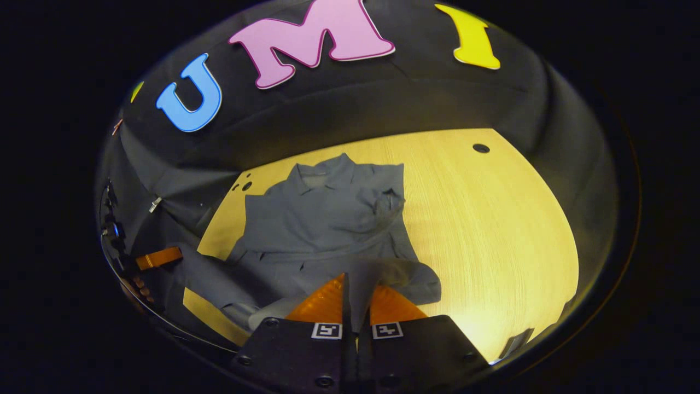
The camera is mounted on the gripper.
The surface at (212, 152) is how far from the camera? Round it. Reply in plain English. The distance from the camera to the surface at (212, 152) comes out to 56 cm.
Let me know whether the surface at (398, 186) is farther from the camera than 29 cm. Yes
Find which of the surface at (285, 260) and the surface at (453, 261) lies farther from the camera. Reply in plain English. From the camera's viewpoint, the farther of the surface at (285, 260) and the surface at (453, 261) is the surface at (285, 260).
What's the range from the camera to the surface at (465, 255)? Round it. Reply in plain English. The distance from the camera to the surface at (465, 255) is 24 cm.
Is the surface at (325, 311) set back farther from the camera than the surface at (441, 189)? No
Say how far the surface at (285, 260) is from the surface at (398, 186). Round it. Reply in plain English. As the crow flies, the surface at (285, 260) to the surface at (398, 186) is 30 cm.
